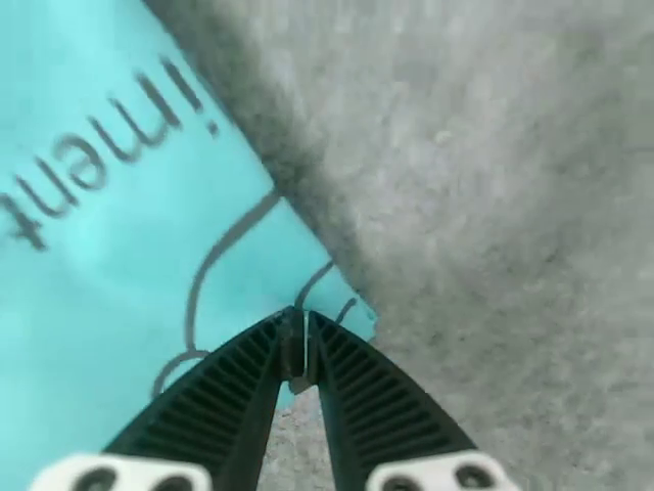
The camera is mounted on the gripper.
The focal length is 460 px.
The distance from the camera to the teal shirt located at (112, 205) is 12 centimetres.
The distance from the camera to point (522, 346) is 16 centimetres.
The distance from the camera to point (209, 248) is 13 centimetres.
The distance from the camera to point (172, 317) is 13 centimetres.
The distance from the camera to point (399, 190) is 14 centimetres.
